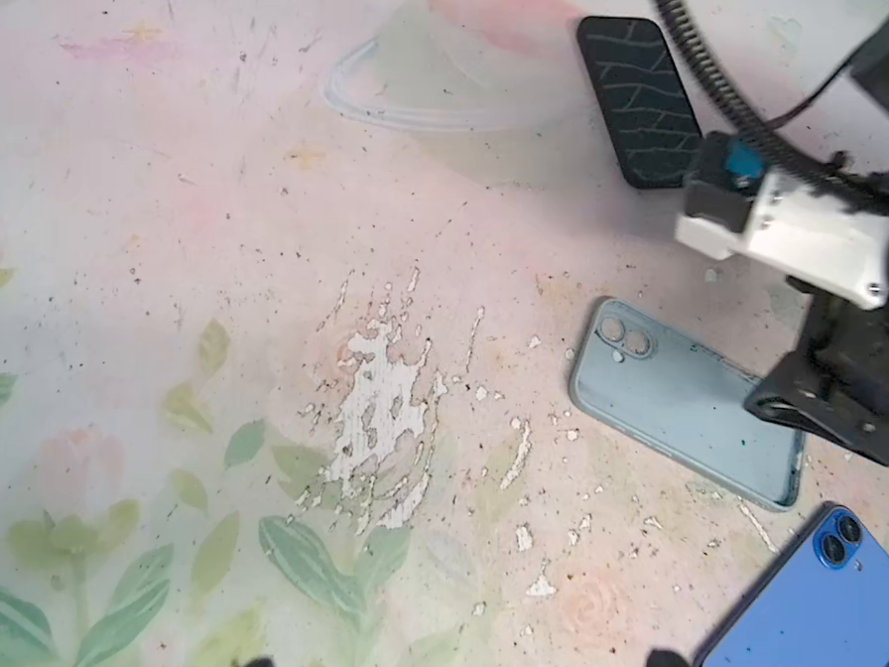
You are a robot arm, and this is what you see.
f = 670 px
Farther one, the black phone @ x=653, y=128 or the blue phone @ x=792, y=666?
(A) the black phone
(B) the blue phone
(A) the black phone
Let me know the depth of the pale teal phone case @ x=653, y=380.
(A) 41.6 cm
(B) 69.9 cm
(A) 41.6 cm
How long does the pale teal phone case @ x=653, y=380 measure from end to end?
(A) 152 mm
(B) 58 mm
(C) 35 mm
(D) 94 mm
(A) 152 mm
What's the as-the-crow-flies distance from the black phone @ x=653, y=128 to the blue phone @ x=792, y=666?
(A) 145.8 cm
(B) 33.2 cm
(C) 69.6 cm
(B) 33.2 cm
